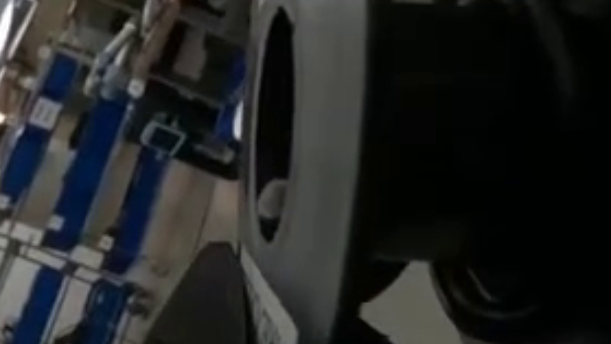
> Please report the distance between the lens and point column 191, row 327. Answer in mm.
Around 77 mm
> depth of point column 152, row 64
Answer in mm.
Around 3676 mm
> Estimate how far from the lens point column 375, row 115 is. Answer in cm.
Around 6.6 cm
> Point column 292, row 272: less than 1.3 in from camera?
No
